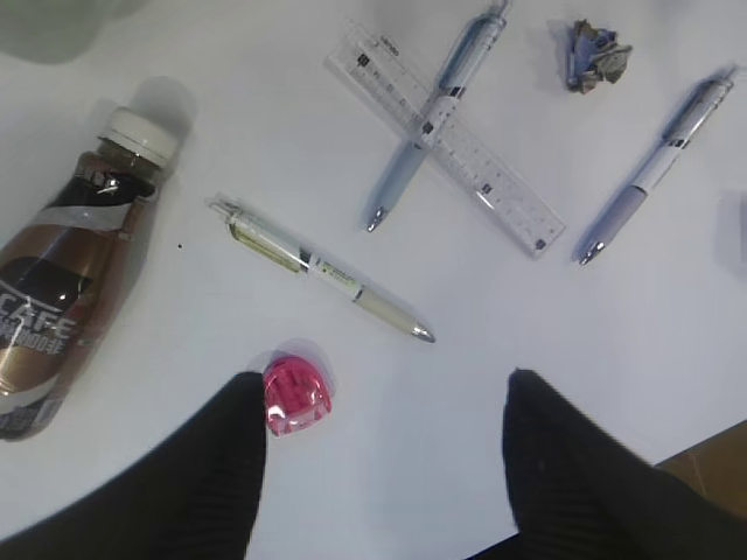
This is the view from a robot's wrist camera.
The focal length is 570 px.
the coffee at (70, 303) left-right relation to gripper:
left
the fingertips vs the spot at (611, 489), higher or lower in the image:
higher
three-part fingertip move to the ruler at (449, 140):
right by 3.9 cm; up by 2.0 cm; forward by 22.6 cm
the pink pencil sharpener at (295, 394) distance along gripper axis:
17.2 cm
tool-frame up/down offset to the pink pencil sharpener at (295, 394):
down by 11.3 cm
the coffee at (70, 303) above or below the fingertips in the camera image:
above
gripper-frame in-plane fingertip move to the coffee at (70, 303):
left by 14.3 cm; down by 4.1 cm
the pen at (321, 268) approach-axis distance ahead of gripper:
19.8 cm
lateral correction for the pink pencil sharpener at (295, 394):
left
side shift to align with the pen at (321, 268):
left by 3.3 cm
